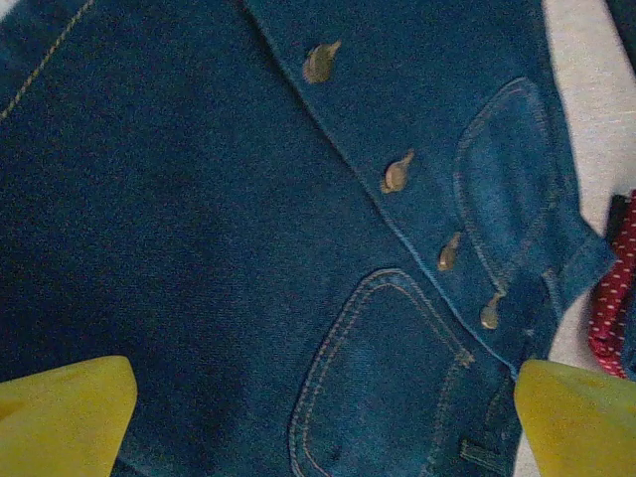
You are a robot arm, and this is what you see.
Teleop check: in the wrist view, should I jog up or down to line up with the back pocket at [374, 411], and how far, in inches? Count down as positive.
+4.8
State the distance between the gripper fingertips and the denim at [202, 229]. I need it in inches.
3.6
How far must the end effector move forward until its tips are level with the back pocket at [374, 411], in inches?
3.5
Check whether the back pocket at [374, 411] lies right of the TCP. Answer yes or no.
Yes.
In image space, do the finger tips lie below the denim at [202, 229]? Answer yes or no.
Yes.
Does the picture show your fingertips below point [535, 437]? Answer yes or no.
No.
